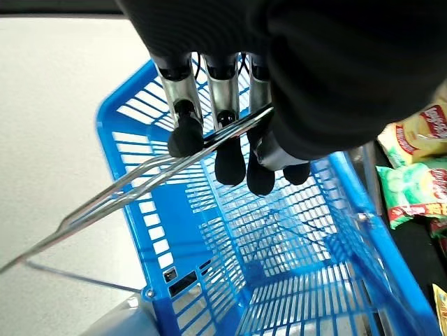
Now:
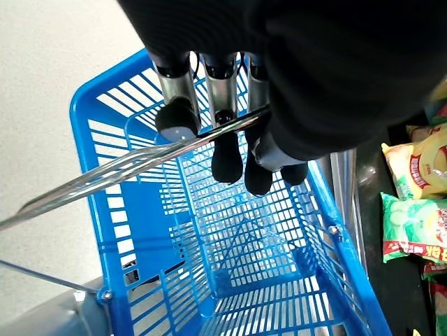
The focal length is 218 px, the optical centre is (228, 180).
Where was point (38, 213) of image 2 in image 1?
[102, 214]
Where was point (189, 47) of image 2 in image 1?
on the gripper
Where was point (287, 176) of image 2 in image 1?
on the gripper
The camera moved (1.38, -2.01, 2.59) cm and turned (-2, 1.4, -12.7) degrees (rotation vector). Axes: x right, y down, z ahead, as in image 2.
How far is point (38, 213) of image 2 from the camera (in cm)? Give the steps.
In image 1: (102, 214)
Lens distortion: small
Corrected for the turn = (102, 214) rotated by (2, -1.4, 12.7) degrees = (92, 177)
Shift in x = 92 - 38 = 54 px
Pixels from centre = 92 - 228 = -136 px
Depth = (focal length * move right - pixels from centre * move ahead) / shift = (218 * 1.38 - (-136) * 2.59) / 54 = (300.84 - (-352.24)) / 54 = 653.08 / 54 = 12.1 cm
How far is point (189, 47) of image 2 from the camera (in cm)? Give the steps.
In image 1: it moves with the camera, so can't triangulate
Depth ~ 7.4 cm
